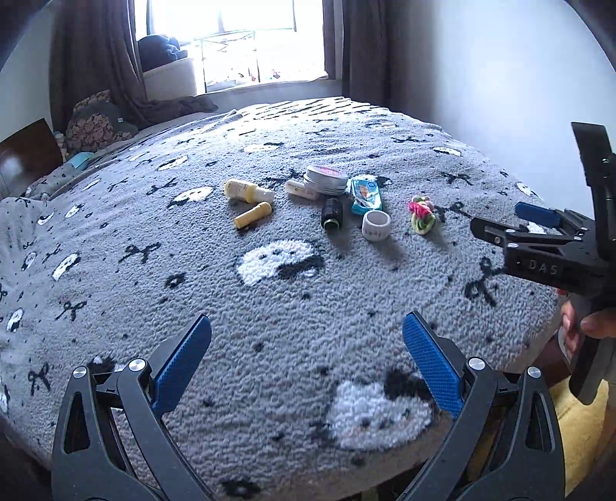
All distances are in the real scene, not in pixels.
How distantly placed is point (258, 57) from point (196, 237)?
5.996 ft

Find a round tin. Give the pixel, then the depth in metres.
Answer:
(325,178), 0.329 metres

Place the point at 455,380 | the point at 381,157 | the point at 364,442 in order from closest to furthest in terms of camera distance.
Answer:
the point at 455,380, the point at 364,442, the point at 381,157

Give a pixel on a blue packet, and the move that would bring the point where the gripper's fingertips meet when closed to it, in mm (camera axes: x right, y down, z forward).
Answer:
(365,194), offset (86, -116, 212)

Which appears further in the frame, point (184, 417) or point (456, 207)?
point (456, 207)

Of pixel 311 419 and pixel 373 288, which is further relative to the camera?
pixel 373 288

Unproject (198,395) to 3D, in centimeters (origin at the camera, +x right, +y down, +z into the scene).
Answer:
(-9.1, 12.2, 15.3)

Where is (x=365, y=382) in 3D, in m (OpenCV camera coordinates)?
(0.044, 0.104, 0.159)

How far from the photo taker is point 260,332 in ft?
0.65

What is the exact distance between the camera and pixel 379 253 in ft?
0.87

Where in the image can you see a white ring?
(376, 224)

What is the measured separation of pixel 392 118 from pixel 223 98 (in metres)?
1.20

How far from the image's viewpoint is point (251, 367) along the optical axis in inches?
6.86

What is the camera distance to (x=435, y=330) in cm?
18.6

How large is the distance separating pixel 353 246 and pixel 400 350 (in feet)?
0.45

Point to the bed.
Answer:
(308, 293)

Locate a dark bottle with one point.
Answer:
(332,212)

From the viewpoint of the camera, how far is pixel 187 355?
0.269ft

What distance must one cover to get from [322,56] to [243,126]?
1238 millimetres

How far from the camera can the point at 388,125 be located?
0.66 meters

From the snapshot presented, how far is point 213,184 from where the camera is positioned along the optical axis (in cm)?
42.1

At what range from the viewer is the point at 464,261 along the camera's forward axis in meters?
0.24
